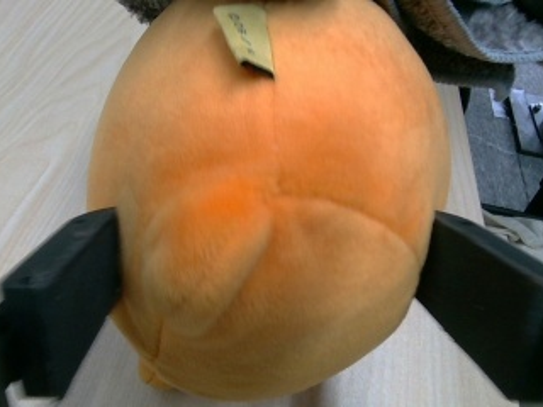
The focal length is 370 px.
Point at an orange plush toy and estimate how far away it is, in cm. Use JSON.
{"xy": [270, 177], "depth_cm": 6.5}
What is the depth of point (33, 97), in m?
0.233
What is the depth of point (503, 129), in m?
1.184
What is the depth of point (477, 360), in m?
0.073
